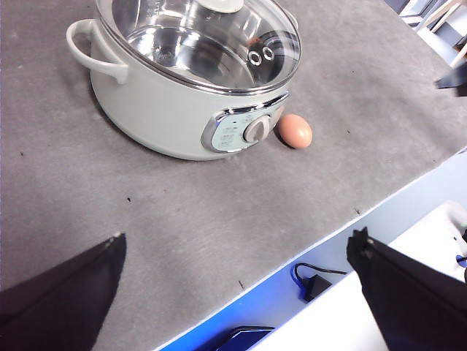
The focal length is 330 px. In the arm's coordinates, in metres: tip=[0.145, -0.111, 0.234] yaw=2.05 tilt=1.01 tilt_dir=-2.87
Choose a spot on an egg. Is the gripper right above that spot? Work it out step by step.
Egg: pixel (295, 131)
Spot straight below the gripper: (162, 342)
Offset right in the image ≈ 0.159 m
Offset up in the image ≈ 0.288 m
Image right, in the arm's axes = (cos(yaw), sin(yaw)) = (cos(2.05), sin(2.05)) = (-0.461, 0.887)
Image up, in the arm's axes = (-sin(yaw), cos(yaw)) = (-0.887, -0.461)
Move = offset right * image right + offset up * image up = 0.159 * (-0.461, 0.887) + 0.288 * (-0.887, -0.461) = (-0.329, 0.008) m
Target = tip + move = (0.145, -0.111) + (-0.329, 0.008) = (-0.184, -0.103) m
Length of the move = sqrt((-0.329)^2 + 0.008^2) = 0.329 m
Lined up (within 0.02 m)? 0.329 >= 0.02, so no
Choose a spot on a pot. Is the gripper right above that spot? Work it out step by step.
Pot: pixel (195, 69)
Spot straight below the gripper: (162, 342)
Offset right in the image ≈ -0.003 m
Offset up in the image ≈ 0.351 m
Image right, in the arm's axes = (cos(yaw), sin(yaw)) = (cos(2.05), sin(2.05)) = (-0.461, 0.887)
Image up, in the arm's axes = (-sin(yaw), cos(yaw)) = (-0.887, -0.461)
Move = offset right * image right + offset up * image up = -0.003 * (-0.461, 0.887) + 0.351 * (-0.887, -0.461) = (-0.310, -0.164) m
Target = tip + move = (0.145, -0.111) + (-0.310, -0.164) = (-0.165, -0.275) m
Length of the move = sqrt((-0.310)^2 + (-0.164)^2) = 0.351 m
Lined up (within 0.02 m)? 0.351 >= 0.02, so no
